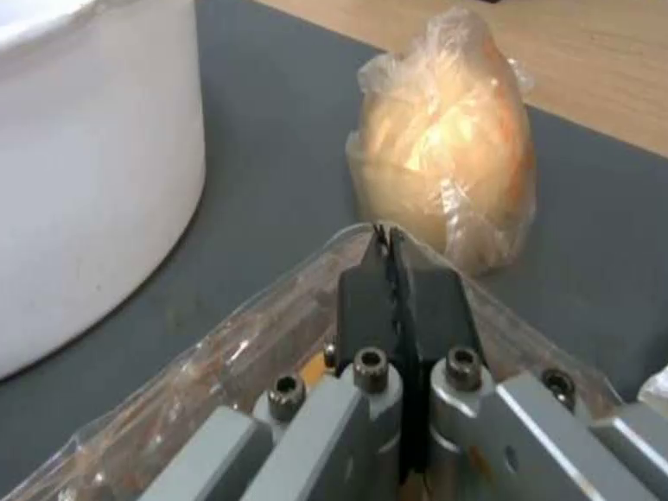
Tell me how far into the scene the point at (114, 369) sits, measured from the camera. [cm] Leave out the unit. 17.0
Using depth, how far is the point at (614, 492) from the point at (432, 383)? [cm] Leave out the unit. 3.8
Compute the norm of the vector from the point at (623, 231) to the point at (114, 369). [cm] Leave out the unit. 23.4
